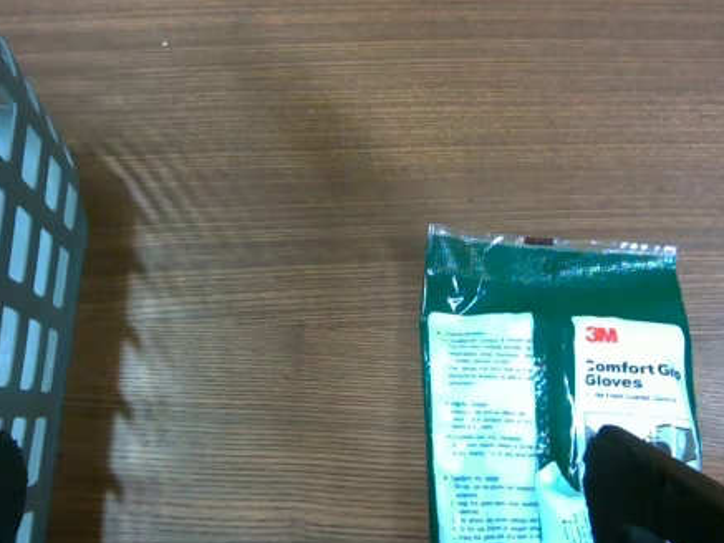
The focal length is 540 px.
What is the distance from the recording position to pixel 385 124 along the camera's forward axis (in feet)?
1.044

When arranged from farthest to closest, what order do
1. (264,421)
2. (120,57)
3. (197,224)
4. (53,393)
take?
1. (120,57)
2. (197,224)
3. (264,421)
4. (53,393)

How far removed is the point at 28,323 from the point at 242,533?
0.139 meters

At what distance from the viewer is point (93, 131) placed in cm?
30.0

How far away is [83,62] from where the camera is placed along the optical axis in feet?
1.023

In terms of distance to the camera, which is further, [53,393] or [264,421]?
[264,421]

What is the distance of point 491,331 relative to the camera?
0.908ft

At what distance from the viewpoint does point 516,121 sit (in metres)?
0.327

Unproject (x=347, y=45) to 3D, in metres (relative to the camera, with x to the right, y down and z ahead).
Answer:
(-0.010, -0.139, 0.331)

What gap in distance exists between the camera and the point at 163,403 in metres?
0.264

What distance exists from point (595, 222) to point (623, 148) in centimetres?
5.2

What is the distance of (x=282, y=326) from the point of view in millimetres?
280

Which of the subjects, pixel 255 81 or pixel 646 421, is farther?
pixel 255 81

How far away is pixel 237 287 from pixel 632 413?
204 millimetres

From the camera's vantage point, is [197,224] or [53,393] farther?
[197,224]

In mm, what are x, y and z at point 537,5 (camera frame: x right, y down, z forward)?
(110, -169, 351)

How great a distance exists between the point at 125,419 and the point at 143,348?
1.44 inches

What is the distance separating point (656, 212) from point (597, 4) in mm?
143

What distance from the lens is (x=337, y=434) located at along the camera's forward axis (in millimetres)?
268

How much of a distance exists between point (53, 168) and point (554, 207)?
0.845ft

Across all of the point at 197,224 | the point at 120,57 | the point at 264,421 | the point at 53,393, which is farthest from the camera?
the point at 120,57

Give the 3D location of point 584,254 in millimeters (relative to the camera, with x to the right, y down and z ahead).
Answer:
(119, -9, 304)

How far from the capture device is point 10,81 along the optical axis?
176mm
